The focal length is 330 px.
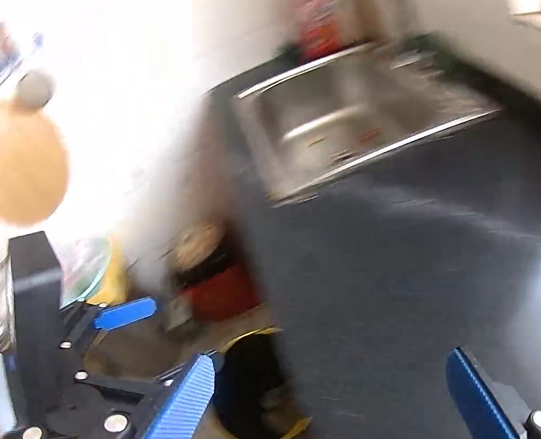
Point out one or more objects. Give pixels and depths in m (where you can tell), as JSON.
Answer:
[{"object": "round wooden board", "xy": [15, 167]}, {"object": "bin", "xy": [250, 337], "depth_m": 0.669}]

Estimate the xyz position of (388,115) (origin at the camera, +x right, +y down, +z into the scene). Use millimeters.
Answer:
(287, -275, 773)

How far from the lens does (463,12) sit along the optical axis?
1.525ft

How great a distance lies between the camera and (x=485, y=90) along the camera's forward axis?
0.493 meters

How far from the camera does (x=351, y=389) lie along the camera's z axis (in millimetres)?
274

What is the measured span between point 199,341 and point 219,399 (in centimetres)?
74.0

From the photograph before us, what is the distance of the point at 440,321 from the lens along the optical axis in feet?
0.916

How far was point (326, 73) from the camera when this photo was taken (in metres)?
0.811

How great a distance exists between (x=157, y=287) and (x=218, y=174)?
640mm

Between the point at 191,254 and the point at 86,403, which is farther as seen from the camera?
the point at 191,254

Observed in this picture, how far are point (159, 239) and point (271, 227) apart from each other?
3.324 feet

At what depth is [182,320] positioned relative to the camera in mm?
1265

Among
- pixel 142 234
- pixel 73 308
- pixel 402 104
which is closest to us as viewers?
pixel 73 308

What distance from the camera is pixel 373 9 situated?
748 mm

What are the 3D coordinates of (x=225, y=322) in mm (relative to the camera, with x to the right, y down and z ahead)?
(-201, 436, 1360)

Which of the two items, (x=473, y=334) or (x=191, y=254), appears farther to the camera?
(x=191, y=254)

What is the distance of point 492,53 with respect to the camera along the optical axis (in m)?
0.453

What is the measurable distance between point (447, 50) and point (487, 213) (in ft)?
1.410
